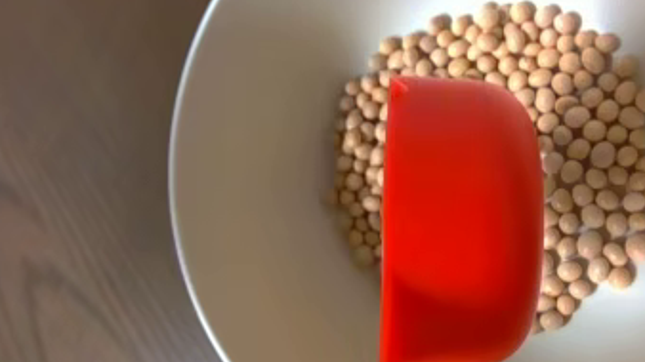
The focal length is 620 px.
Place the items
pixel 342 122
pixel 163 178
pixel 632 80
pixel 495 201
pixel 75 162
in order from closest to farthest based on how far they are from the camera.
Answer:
1. pixel 495 201
2. pixel 632 80
3. pixel 342 122
4. pixel 163 178
5. pixel 75 162

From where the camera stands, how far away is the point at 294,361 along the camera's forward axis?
0.627 ft

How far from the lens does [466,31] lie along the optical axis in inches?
8.35

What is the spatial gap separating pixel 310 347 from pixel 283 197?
0.184 feet

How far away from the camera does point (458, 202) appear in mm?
94

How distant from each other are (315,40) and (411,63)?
34 mm

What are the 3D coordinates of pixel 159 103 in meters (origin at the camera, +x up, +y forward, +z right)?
(0.041, 0.350, -0.088)

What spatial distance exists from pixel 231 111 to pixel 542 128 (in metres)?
0.101

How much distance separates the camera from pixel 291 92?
0.724 ft

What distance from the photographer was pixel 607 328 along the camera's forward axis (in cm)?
17.5

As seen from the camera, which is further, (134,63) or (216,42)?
(134,63)

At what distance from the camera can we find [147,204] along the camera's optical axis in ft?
1.156

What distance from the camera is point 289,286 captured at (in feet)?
0.699

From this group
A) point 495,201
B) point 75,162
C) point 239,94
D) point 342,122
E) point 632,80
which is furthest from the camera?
point 75,162

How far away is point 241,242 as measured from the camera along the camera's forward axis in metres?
0.210

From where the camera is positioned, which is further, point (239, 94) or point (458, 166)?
point (239, 94)

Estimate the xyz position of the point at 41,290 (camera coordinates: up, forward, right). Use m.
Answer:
(-0.070, 0.402, -0.177)

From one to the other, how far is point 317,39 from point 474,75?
55mm

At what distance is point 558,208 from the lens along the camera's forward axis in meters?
0.190

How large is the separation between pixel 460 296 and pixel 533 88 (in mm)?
125

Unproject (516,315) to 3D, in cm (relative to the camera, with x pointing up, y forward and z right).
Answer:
(-2.1, 9.5, 3.1)

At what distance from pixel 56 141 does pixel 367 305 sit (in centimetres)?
26.1

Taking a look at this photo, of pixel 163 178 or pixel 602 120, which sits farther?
pixel 163 178
